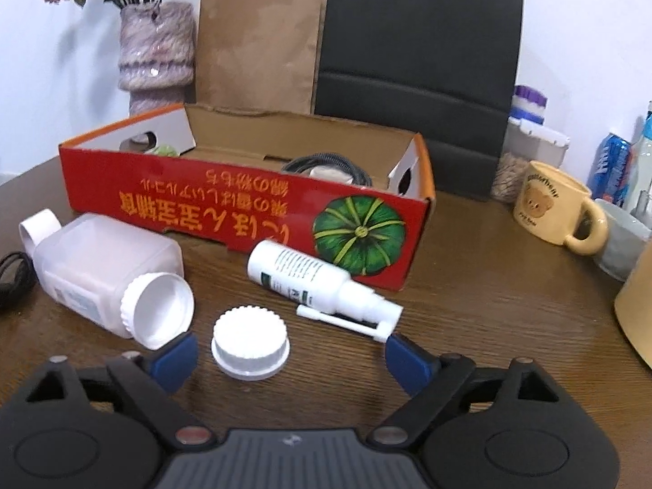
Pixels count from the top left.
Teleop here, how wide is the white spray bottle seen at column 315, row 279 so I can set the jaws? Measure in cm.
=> roughly 3.4 centimetres
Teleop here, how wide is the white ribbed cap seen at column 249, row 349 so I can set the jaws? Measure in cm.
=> roughly 4.0 centimetres
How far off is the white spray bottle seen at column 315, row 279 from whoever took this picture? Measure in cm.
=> Looks like 19.2 centimetres.
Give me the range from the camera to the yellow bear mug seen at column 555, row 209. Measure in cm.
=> Close to 30.3 centimetres.
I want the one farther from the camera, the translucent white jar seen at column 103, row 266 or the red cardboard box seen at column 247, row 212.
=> The red cardboard box, I'd say.
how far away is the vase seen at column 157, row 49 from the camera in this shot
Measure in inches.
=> 16.0 inches, roughly.
